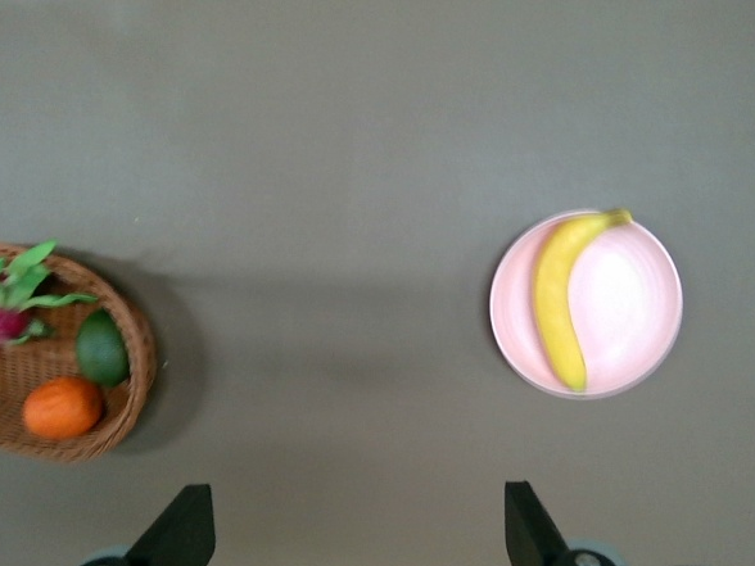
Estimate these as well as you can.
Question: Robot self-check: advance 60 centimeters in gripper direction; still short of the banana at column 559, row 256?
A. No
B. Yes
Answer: A.

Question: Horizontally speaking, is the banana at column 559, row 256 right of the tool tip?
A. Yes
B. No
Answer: A.

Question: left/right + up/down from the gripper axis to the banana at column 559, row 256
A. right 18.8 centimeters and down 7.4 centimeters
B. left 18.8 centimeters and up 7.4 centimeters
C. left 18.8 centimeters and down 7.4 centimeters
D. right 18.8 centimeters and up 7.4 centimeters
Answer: D.

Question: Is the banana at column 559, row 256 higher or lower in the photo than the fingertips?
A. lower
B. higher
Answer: B.

